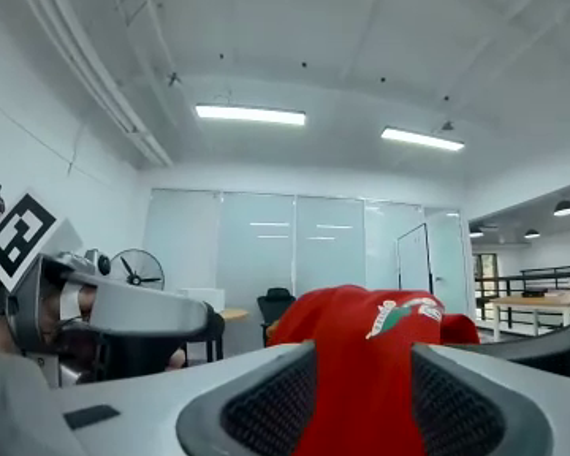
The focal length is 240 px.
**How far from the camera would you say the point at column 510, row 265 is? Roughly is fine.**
5.3 metres

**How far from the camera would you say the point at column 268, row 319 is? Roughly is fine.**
3.1 metres

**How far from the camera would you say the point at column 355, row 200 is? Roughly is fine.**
3.9 metres

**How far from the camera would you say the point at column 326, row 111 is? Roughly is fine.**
3.5 metres

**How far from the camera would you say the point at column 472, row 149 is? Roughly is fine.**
3.7 metres

